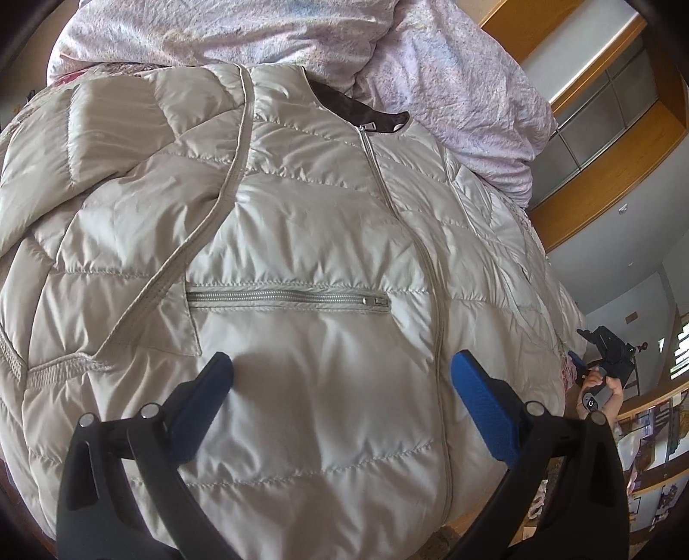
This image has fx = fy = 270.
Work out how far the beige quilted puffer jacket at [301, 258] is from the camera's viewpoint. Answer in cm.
14.7 centimeters
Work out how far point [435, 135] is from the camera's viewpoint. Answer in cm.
43.5 centimeters
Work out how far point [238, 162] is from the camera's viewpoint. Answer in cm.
18.3 centimeters
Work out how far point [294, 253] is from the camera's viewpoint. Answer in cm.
14.6 centimeters
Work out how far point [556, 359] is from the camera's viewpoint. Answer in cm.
26.4 centimeters
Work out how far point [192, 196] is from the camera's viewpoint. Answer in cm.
13.4 centimeters
